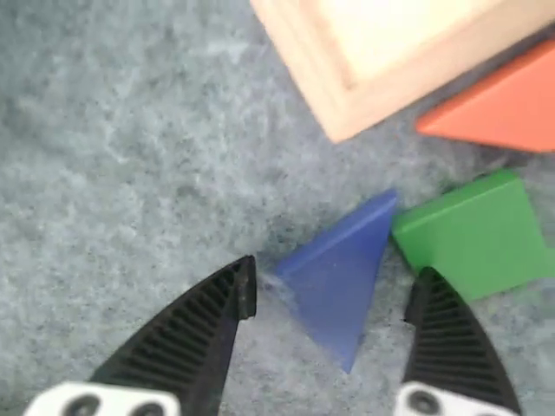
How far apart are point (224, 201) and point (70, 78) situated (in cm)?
4.9

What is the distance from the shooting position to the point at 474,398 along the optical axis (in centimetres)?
7.6

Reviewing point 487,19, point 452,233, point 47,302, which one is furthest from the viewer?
point 47,302

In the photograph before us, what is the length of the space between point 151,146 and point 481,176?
90mm

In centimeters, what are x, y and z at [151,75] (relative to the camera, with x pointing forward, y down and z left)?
(9.8, -3.3, 3.3)

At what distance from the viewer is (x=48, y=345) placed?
137mm

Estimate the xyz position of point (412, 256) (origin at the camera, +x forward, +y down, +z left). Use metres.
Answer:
(0.111, 0.014, -0.036)

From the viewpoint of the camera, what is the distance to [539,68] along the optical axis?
0.289 feet

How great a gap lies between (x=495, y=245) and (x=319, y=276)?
0.049 meters

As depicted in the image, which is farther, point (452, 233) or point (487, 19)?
point (452, 233)

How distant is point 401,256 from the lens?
11.9cm

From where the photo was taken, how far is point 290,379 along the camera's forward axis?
143 millimetres

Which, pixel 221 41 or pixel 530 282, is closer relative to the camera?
pixel 221 41

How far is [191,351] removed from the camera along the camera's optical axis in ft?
0.287

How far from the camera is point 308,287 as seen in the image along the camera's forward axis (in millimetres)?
118

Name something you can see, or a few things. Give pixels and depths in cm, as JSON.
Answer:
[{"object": "dark blue triangle", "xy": [334, 295], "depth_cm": 11.9}, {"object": "tray", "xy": [323, 82], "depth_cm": 8.8}, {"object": "green square", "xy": [473, 235], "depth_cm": 10.6}]

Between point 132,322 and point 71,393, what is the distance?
63 millimetres

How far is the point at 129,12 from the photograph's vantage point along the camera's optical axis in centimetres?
9.2
